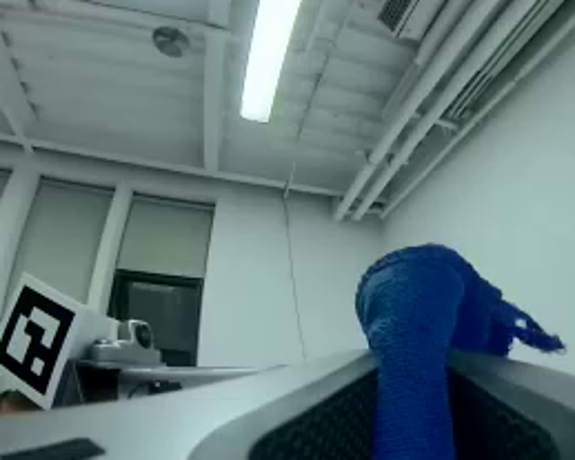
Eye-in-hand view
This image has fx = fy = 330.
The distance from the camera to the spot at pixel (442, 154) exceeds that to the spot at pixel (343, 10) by 0.45 m.
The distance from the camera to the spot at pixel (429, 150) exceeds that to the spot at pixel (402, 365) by 2.30 m.
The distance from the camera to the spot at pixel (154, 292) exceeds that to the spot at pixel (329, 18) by 1.33 m.
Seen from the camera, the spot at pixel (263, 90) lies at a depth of 1.92 m.
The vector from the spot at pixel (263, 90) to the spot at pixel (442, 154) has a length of 1.28 m.
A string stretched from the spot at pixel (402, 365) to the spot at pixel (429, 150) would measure 2.61 m.
